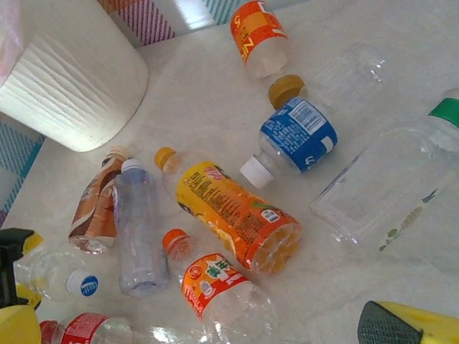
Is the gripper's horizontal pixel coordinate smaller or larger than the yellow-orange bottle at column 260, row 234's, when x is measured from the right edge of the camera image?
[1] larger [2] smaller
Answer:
[1] larger
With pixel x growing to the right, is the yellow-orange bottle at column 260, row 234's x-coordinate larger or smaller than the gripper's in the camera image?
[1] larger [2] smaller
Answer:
[1] larger
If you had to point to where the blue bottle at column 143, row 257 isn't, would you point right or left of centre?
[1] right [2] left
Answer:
[1] right
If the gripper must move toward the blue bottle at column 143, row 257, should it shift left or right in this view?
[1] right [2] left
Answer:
[2] left
